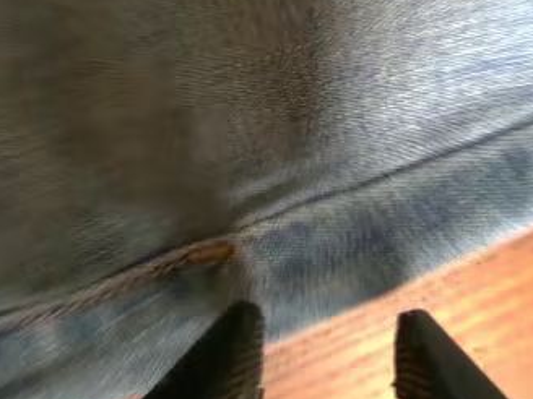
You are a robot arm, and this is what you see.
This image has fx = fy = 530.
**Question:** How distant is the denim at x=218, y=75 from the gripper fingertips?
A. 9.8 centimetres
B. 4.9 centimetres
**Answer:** B

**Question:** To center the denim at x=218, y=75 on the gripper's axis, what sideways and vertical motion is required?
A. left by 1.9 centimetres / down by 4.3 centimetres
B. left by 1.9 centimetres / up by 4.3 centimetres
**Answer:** B

